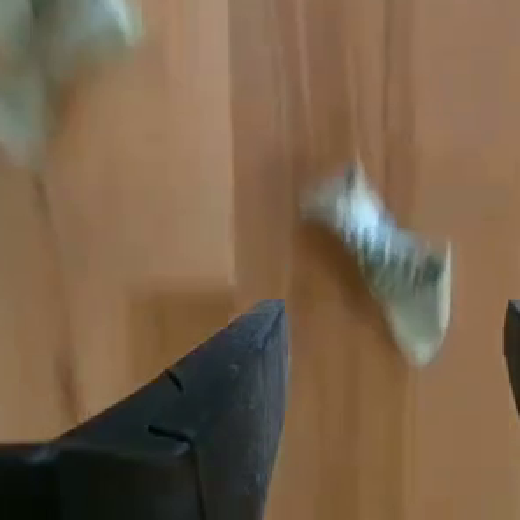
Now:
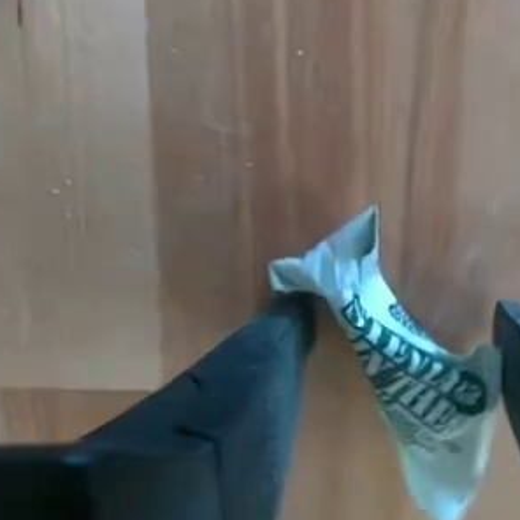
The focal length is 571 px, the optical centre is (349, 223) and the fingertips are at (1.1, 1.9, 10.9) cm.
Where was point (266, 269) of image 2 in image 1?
[299, 196]
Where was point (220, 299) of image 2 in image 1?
[269, 221]
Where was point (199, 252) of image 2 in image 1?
[260, 189]
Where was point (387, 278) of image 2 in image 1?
[375, 199]
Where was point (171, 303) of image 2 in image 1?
[242, 225]
